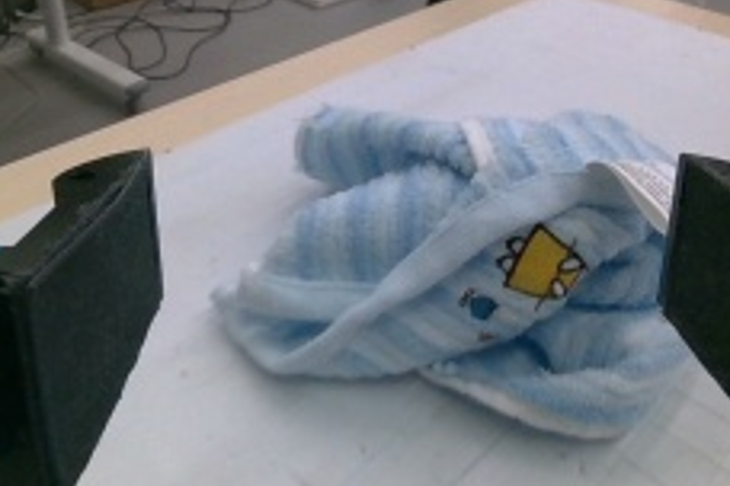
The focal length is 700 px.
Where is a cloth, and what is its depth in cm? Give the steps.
Position in the image: (462, 273)
Opposite edges: (438, 381), (493, 121)
Size in pixels = sqrt((493 - 438)^2 + (381 - 121)^2) = 266 px
Real size ≈ 9.5 cm
Depth = focal length * real size / size in pixels = 700 * 9.5 / 266 = 25.0 cm
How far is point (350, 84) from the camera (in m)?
0.450
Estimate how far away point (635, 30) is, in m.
0.535
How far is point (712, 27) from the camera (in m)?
0.572
